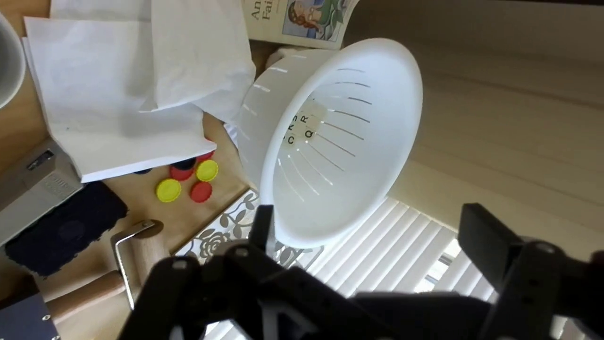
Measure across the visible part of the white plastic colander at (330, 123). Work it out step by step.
Actual size ≈ 24.4 cm
Endpoints: (318, 49), (349, 230)
Size in the image = √((349 − 318)² + (230 − 49)²) = 184 px
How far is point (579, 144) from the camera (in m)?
0.746
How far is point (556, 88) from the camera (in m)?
0.893
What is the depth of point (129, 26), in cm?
34.3
